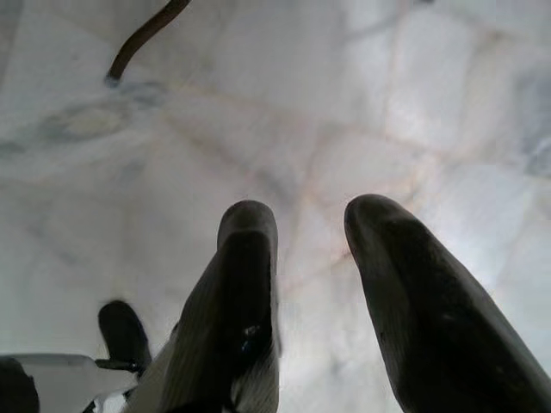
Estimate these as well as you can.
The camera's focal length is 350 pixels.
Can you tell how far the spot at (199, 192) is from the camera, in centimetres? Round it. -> The spot at (199, 192) sits about 63 cm away.
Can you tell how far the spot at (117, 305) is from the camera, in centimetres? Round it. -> The spot at (117, 305) sits about 63 cm away.
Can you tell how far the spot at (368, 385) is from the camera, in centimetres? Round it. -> The spot at (368, 385) sits about 62 cm away.
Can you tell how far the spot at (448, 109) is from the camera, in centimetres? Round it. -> The spot at (448, 109) sits about 63 cm away.
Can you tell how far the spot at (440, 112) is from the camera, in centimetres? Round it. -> The spot at (440, 112) sits about 63 cm away.
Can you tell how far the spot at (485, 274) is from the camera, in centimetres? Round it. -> The spot at (485, 274) sits about 63 cm away.
